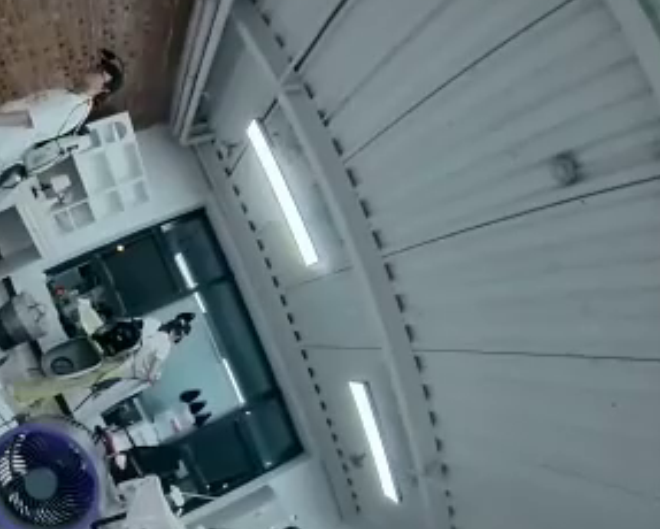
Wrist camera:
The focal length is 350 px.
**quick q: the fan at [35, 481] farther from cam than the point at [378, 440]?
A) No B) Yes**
A) No

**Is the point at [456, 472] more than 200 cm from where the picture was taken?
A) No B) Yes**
B) Yes

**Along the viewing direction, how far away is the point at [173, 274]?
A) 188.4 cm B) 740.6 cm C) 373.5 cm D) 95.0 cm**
C) 373.5 cm

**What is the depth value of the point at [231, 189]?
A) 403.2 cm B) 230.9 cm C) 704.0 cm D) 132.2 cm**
A) 403.2 cm

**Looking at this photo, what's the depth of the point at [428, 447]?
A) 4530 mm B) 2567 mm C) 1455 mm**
B) 2567 mm

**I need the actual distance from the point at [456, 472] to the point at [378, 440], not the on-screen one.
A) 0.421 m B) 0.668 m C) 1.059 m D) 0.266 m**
B) 0.668 m

